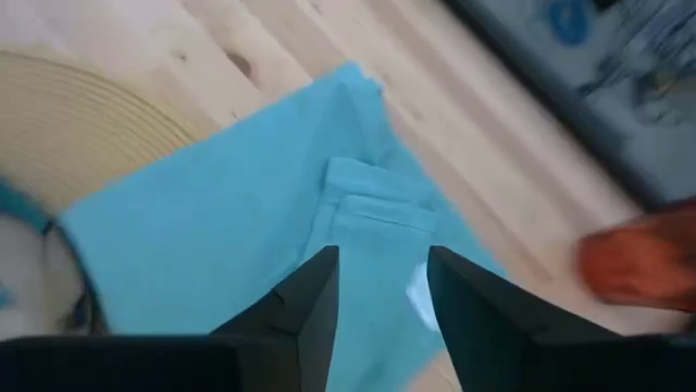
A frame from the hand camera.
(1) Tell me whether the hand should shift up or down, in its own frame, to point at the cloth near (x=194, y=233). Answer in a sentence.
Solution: You'd move down.
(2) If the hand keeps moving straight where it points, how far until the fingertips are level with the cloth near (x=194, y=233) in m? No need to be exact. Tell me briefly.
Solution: Something like 0.10 meters.
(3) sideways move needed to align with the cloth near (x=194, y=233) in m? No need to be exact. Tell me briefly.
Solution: Should be 0.11 meters to the left.
